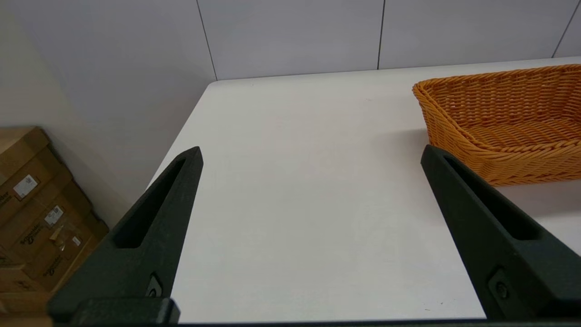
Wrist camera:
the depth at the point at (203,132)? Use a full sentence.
From where the picture was taken, the point at (203,132) is about 53.3 centimeters away.

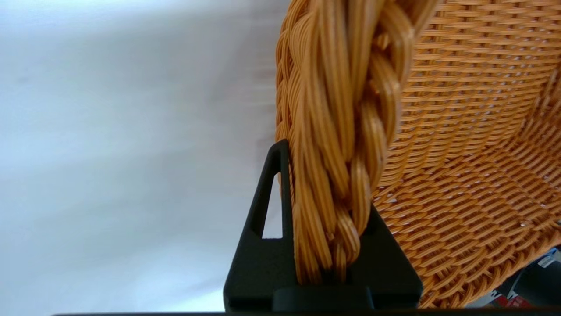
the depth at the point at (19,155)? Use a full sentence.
From where the picture was taken, the point at (19,155) is about 13.2 centimeters away.

